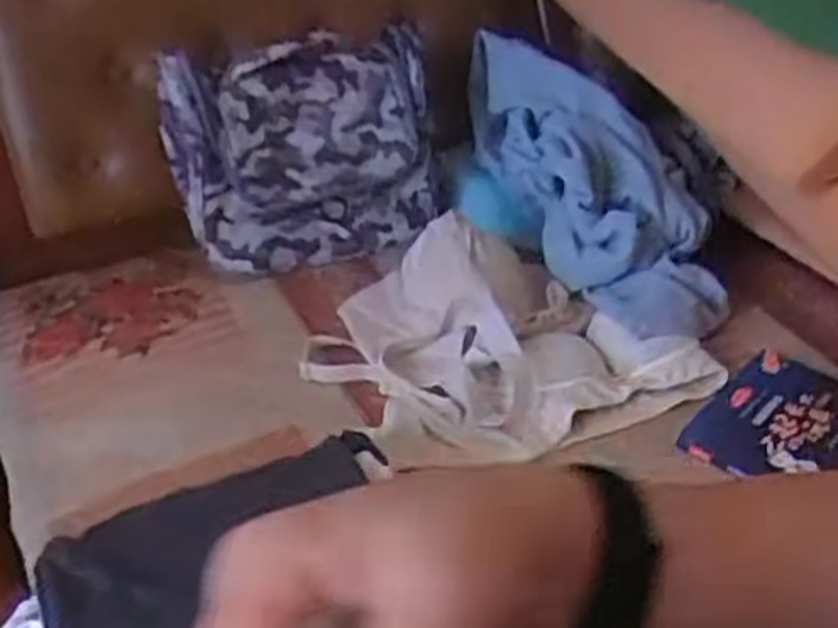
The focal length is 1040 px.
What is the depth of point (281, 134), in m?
0.99
